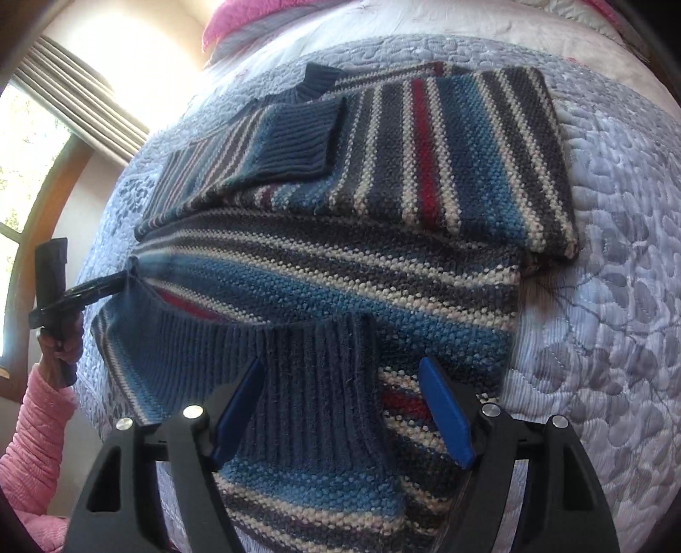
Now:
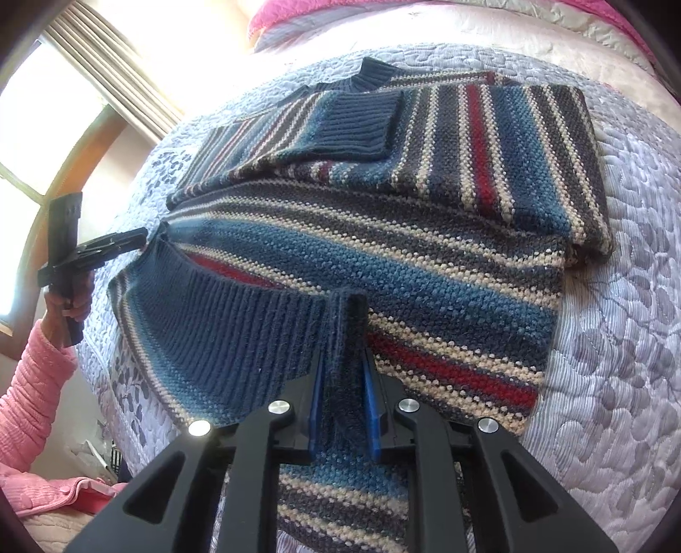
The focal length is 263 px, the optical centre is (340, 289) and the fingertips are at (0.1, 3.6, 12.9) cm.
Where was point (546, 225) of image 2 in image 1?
[498, 236]
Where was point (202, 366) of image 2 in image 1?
[179, 400]
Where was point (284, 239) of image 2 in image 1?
[235, 274]
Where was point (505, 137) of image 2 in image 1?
[453, 135]
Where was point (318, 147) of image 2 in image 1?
[261, 171]
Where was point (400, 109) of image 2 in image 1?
[342, 117]
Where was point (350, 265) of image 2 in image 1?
[295, 297]
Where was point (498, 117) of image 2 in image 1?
[446, 113]
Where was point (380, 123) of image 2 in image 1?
[320, 137]
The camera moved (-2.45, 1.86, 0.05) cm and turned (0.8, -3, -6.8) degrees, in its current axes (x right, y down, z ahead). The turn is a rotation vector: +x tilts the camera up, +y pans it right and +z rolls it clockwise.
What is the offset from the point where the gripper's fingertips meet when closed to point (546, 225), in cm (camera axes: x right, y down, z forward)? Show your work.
Match in image 1: (498, 236)
Lens distortion: too large to triangulate
Estimated depth ≈ 10.6 cm
Right of the camera ≈ 11.2 cm
Down from the camera ≈ -3.4 cm
Offset = (right, down, depth) − fingertips = (11.2, -3.4, 10.6) − (0.1, 3.6, 12.9) = (11.1, -7.0, -2.3) cm
Between the fingers? no
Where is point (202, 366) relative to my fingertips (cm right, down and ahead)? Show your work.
Match in image 1: (179, 400)
Lens distortion: too large to triangulate
Estimated depth ≈ 16.3 cm
Right of the camera ≈ -9.9 cm
Down from the camera ≈ 5.5 cm
Offset = (right, down, depth) − fingertips = (-9.9, 5.5, 16.3) − (0.1, 3.6, 12.9) = (-10.0, 1.9, 3.4) cm
Between the fingers? no
